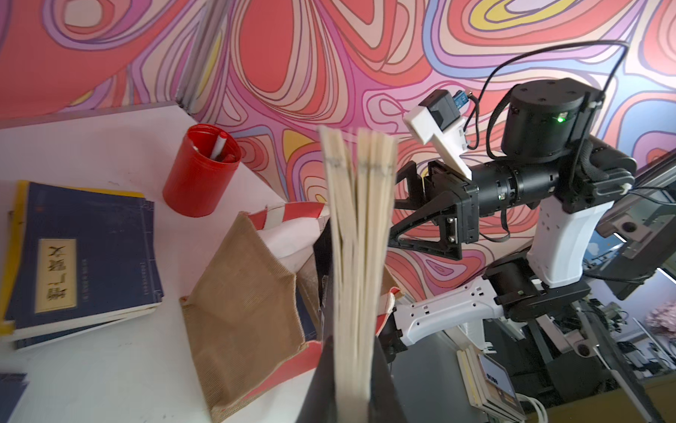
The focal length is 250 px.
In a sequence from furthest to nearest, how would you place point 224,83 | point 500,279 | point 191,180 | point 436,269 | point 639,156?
point 436,269 > point 224,83 > point 639,156 > point 191,180 > point 500,279

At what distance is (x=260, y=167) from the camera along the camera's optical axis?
82.8 centimetres

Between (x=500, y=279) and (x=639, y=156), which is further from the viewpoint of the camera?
(x=639, y=156)

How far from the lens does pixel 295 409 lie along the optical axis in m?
0.45

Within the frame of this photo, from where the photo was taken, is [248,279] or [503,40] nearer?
[248,279]

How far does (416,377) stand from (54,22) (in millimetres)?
1009

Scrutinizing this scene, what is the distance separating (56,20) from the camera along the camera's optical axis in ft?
1.42

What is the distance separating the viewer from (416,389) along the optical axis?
63.7 cm

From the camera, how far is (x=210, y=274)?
14.97 inches

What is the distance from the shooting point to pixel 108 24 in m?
0.49

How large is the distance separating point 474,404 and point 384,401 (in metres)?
0.90

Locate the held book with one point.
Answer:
(359, 241)

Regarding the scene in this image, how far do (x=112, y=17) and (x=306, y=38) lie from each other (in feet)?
1.25

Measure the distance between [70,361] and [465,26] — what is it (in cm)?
83.8

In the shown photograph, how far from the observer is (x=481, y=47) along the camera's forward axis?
531 millimetres

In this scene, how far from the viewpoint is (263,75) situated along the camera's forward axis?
694mm

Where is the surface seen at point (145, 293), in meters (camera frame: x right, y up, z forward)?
(-0.273, -0.108, 0.369)

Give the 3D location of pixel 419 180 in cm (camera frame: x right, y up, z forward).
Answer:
(11.3, 4.0, 34.2)
